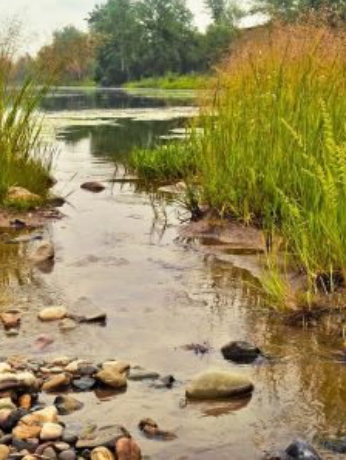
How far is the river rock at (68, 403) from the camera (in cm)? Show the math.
Endpoints: (53, 404), (84, 404)
Physical size ≈ 17.9 cm
Size in pixels = 84 − 53 = 31 px
Focal length ≈ 690 px
Distance from the camera = focal length × physical size ÷ size in pixels = 690 × 17.9 ÷ 31 = 398.4 cm
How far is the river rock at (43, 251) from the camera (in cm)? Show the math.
Endpoints: (29, 256), (54, 256)
Physical size ≈ 26.8 cm
Size in pixels = 54 − 29 = 25 px
Distance from the camera = focal length × physical size ÷ size in pixels = 690 × 26.8 ÷ 25 = 739.7 cm
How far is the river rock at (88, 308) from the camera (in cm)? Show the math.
Endpoints: (69, 314), (106, 314)
Physical size ≈ 30.1 cm
Size in pixels = 106 − 69 = 37 px
Distance from the camera = focal length × physical size ÷ size in pixels = 690 × 30.1 ÷ 37 = 561.3 cm
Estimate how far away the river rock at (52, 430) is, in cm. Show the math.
Endpoints: (40, 431), (63, 431)
Physical size ≈ 12.2 cm
Size in pixels = 63 − 40 = 23 px
Distance from the camera = focal length × physical size ÷ size in pixels = 690 × 12.2 ÷ 23 = 366.0 cm
